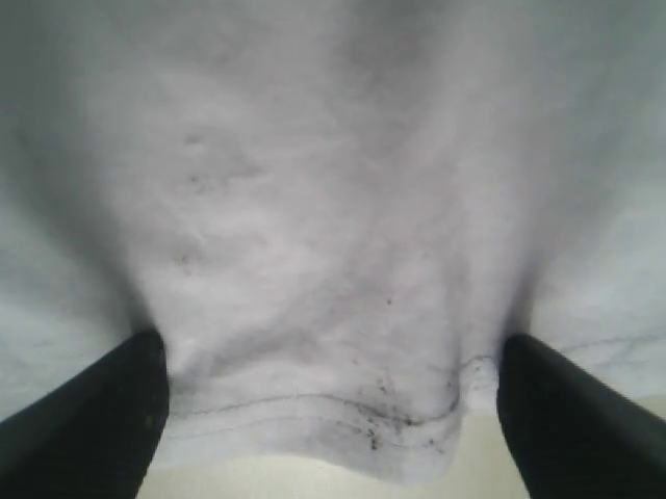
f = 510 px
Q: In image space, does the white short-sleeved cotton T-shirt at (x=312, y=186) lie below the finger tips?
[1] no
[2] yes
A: 1
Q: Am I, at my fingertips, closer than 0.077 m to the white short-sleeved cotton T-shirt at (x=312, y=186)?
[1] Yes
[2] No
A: 1
